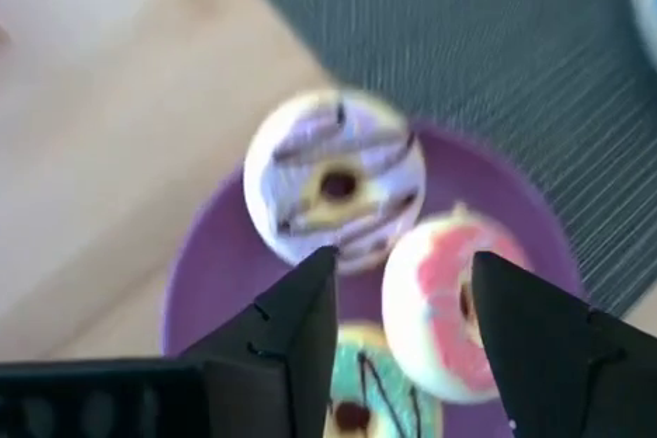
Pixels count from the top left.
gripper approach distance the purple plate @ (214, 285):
8.3 cm
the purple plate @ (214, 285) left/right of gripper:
Left
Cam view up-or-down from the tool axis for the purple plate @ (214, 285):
Down
